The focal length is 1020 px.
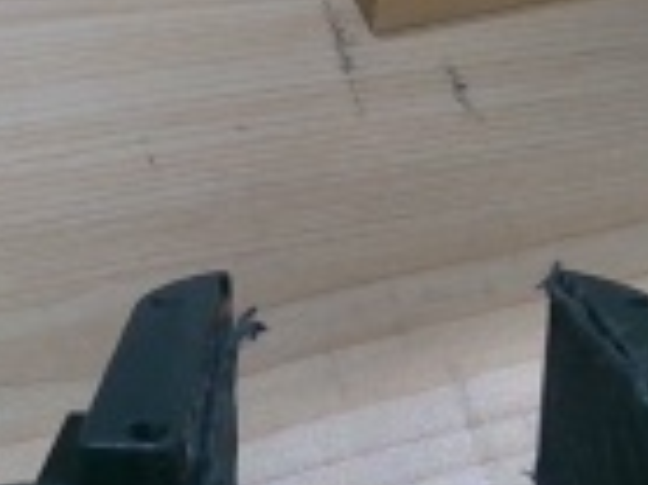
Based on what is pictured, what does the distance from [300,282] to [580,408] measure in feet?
0.292

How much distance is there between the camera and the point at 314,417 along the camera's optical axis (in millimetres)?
162

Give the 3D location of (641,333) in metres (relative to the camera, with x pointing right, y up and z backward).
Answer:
(0.028, -0.008, -0.090)

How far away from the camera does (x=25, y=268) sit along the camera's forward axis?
179 millimetres

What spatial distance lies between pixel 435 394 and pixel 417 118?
62 mm

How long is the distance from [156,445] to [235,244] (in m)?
0.111

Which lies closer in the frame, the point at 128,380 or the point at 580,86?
the point at 128,380

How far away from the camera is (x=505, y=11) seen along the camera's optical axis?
0.224 meters

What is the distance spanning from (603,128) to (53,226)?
0.108 m

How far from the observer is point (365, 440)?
160 millimetres

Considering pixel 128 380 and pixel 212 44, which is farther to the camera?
pixel 212 44

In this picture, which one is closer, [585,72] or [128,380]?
[128,380]

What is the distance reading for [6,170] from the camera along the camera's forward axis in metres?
0.193

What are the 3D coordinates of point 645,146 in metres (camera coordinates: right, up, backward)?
(0.062, 0.018, -0.201)

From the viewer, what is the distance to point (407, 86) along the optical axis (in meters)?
0.209

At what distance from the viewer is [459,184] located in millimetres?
193

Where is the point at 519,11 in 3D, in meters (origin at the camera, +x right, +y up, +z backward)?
(0.042, 0.050, -0.225)

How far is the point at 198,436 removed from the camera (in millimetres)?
80

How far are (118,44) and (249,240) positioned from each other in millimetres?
60

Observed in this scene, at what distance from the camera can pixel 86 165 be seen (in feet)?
0.637
